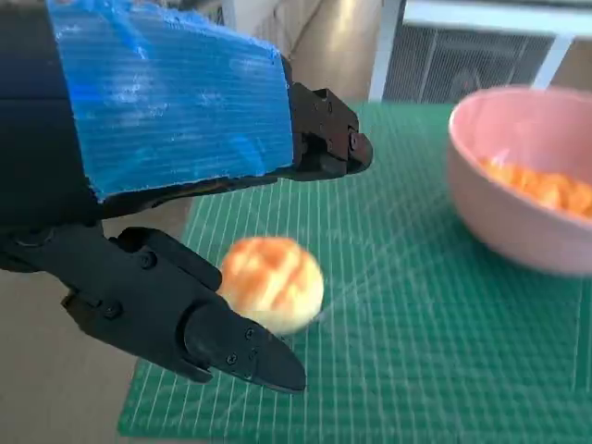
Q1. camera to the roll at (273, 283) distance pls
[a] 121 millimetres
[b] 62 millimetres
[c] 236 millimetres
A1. [c]

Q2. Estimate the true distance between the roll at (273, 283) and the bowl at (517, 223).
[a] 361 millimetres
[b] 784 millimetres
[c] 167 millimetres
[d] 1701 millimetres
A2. [c]

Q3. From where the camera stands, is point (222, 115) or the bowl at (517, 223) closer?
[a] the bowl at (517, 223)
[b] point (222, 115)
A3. [b]

